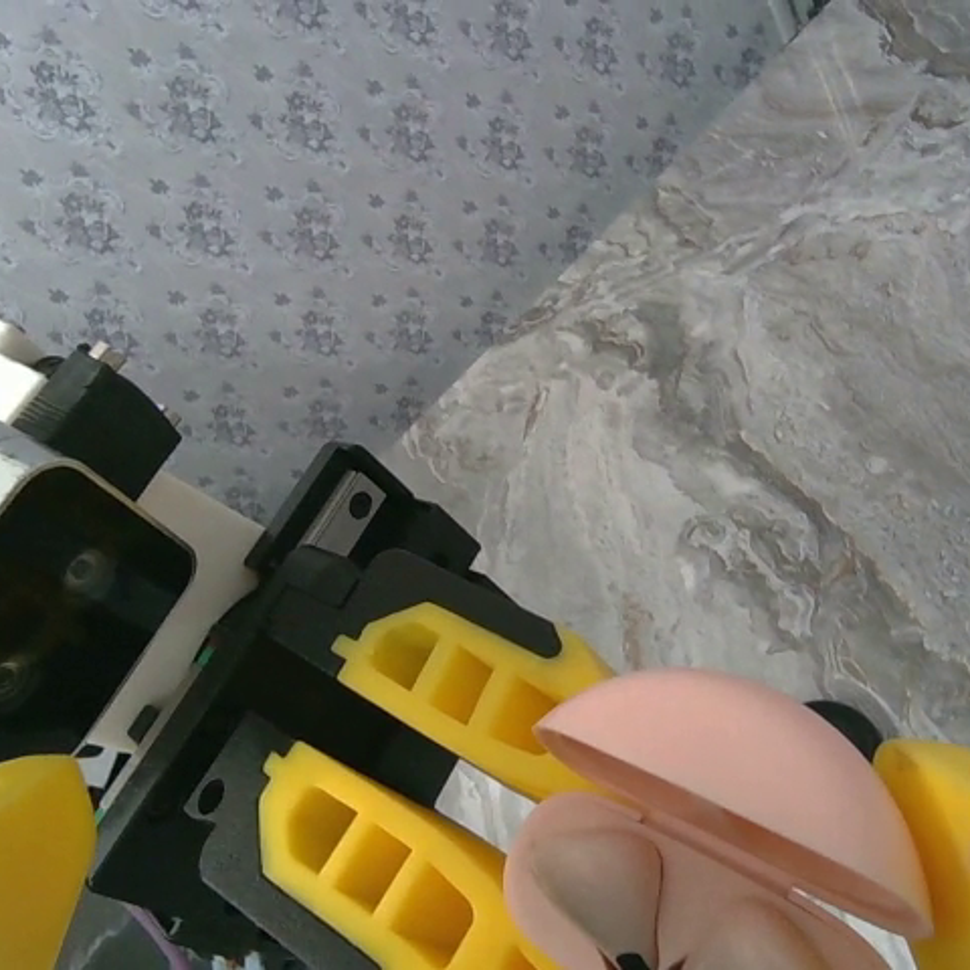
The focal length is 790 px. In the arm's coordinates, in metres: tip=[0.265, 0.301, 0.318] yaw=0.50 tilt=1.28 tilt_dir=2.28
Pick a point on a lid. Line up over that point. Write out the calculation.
Lid: at (750, 777)
Going straight down, the gripper lands at: (554, 829)
Gap right in the picture ≈ 0.030 m
Gap up in the picture ≈ -0.004 m
Picture right, in the arm's axes = (cos(yaw), sin(yaw)) = (cos(0.50), sin(0.50)) = (0.878, 0.479)
Picture up, in the arm's axes = (-sin(yaw), cos(yaw)) = (-0.479, 0.878)
Move = gap right × picture right + gap up × picture up = 0.030 × (0.878, 0.479) + (-0.004) × (-0.479, 0.878) = (0.028, 0.011) m
New position = tip + move = (0.265, 0.301) + (0.028, 0.011) = (0.293, 0.312) m
Length of the move = √(0.028² + 0.011²) = 0.030 m
Lined up to begin with (within 0.02 m)? 0.030 ≥ 0.02, so no
